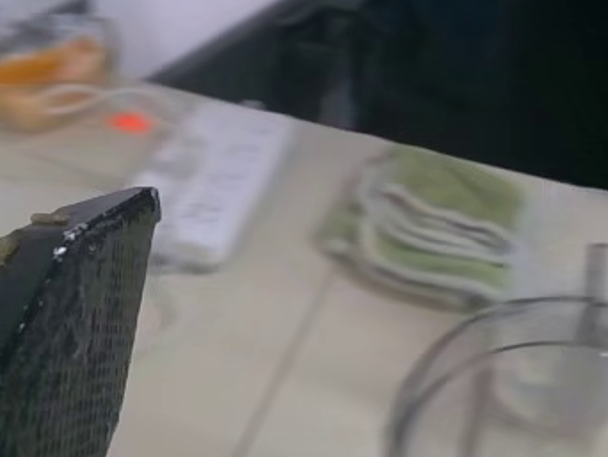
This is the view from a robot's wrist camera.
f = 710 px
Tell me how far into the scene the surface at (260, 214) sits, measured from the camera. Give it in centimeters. 53.0
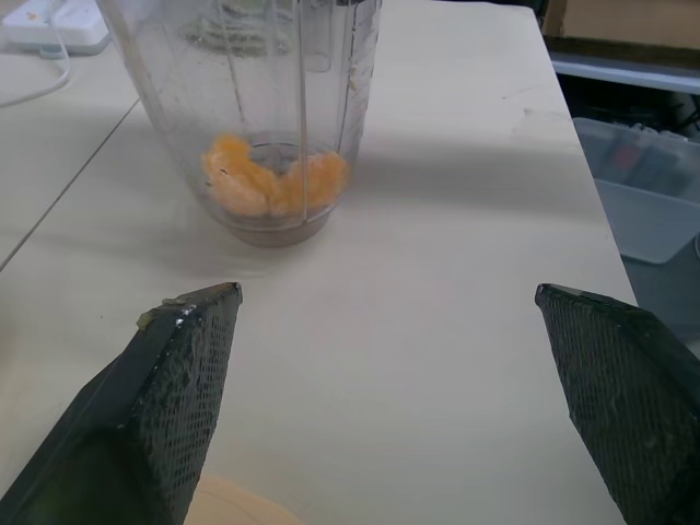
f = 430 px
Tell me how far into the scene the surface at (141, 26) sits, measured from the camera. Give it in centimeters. 14.9
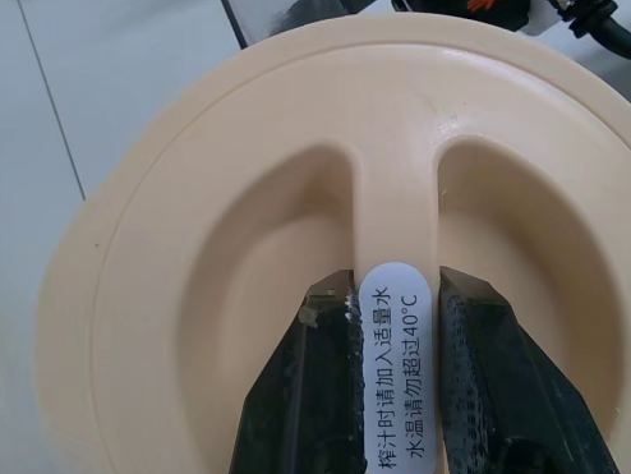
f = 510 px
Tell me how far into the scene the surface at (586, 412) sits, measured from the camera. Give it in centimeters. 6.1
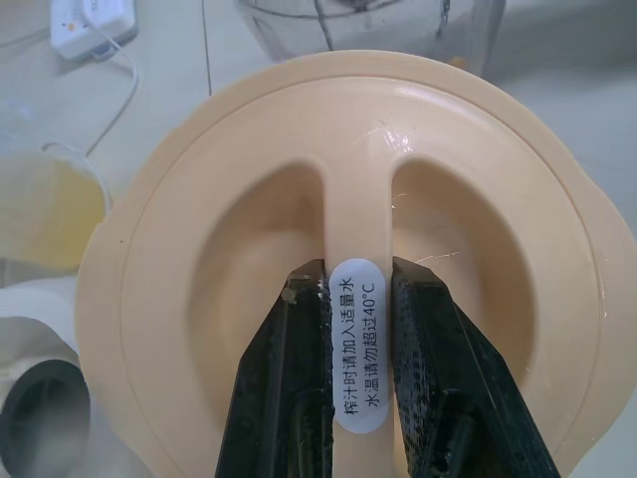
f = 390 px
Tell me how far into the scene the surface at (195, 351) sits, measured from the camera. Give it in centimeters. 10.0
